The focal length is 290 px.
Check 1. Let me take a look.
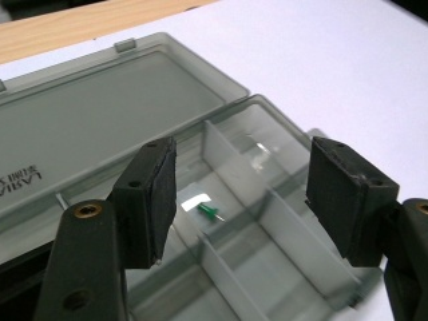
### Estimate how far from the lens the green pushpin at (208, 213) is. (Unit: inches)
About 7.7 inches.

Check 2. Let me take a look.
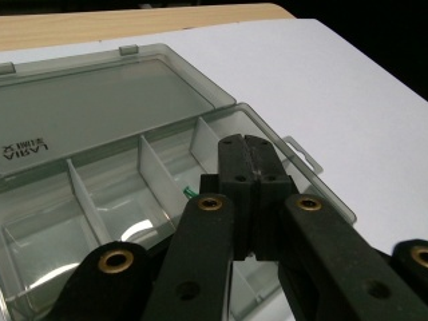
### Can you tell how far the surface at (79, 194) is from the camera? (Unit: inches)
About 7.3 inches.

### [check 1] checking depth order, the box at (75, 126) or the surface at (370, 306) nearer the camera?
The surface at (370, 306).

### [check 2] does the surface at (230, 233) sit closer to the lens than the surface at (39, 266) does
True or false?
True.

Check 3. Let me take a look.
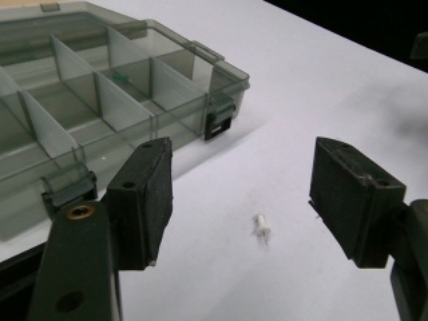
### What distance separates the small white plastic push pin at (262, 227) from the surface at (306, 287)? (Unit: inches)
About 1.6 inches.

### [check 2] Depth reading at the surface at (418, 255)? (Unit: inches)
About 2.3 inches.

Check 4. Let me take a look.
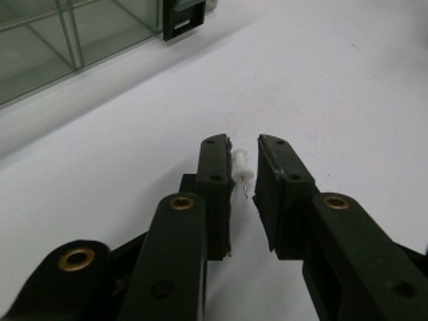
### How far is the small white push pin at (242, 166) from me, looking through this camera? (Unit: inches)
About 4.6 inches.

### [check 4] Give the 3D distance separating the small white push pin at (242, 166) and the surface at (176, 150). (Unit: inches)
About 1.2 inches.

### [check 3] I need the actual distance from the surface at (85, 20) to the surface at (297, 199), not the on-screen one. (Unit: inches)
About 12.3 inches.

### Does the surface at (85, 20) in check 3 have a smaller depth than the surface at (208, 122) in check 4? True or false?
False.

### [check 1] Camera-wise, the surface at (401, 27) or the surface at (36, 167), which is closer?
The surface at (36, 167).

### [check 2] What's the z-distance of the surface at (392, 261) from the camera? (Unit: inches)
About 2.4 inches.

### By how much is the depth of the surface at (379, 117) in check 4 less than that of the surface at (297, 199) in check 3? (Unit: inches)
1.7 inches.

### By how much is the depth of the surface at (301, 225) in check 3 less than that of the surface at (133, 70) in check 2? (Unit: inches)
4.1 inches.

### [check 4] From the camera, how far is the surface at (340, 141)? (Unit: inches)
About 5.8 inches.

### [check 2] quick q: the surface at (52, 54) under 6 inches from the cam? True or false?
False.

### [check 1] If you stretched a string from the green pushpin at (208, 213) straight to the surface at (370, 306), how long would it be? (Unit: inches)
About 4.6 inches.

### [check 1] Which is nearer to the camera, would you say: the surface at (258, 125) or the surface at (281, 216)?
The surface at (281, 216).

